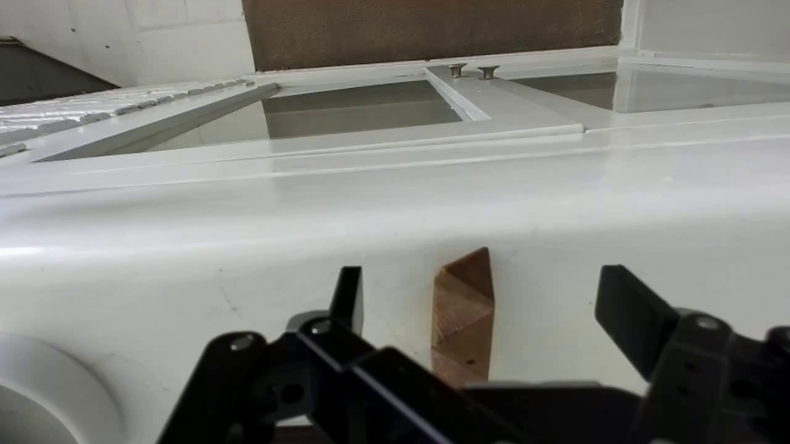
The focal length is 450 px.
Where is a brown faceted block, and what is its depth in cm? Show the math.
Location: (461, 328)
Endpoints: (433, 315), (493, 318)
Size in the image = √((493 − 433)² + (318 − 315)²) = 60 px
Physical size ≈ 2.3 cm
Depth = focal length × physical size ÷ size in the image = 450 × 2.3 ÷ 60 = 17.2 cm
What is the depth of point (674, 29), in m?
1.128
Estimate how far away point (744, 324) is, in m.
0.186
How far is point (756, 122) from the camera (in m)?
0.292
